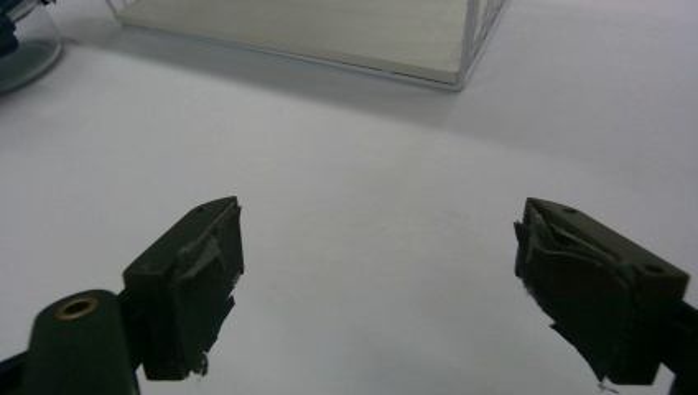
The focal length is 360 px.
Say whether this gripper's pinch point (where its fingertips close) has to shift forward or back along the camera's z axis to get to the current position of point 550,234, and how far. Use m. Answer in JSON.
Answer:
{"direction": "back", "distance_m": 0.031}

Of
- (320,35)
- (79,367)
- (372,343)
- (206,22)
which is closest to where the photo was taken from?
(79,367)

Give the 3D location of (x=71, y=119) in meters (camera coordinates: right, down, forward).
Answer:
(-0.236, -0.066, 0.303)

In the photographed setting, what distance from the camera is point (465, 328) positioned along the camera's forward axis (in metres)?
0.16

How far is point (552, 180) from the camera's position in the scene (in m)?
0.21

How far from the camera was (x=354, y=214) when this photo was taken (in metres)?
0.21

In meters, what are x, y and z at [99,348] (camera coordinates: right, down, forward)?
(-0.038, 0.023, 0.054)

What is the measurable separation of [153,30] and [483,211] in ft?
1.27

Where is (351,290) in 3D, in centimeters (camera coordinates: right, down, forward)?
(0.2, 4.8, 18.2)

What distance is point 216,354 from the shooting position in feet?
0.56

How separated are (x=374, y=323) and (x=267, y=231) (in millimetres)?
82

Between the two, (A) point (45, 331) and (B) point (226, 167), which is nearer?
(A) point (45, 331)

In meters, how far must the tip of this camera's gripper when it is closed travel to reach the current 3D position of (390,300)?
0.08

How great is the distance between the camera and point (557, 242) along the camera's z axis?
0.260ft

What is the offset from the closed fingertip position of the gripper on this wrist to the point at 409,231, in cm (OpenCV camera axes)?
(2.5, 1.2, 8.6)

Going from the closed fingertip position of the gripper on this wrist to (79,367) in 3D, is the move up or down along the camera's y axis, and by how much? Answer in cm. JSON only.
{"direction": "down", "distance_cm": 1.8}

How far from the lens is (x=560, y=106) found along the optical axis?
0.789ft

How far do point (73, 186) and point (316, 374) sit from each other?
22.2cm

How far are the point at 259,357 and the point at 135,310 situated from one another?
115 millimetres

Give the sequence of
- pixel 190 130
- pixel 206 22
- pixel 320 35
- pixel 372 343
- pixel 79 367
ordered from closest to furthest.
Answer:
pixel 79 367 < pixel 372 343 < pixel 190 130 < pixel 320 35 < pixel 206 22

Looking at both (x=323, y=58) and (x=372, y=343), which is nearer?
(x=372, y=343)

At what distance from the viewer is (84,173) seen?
0.852 ft

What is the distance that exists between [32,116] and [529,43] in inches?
16.85

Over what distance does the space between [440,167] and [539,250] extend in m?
0.14

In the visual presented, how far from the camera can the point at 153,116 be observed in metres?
0.29

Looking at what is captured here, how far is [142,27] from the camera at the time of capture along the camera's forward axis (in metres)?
0.39

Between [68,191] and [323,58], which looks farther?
[323,58]
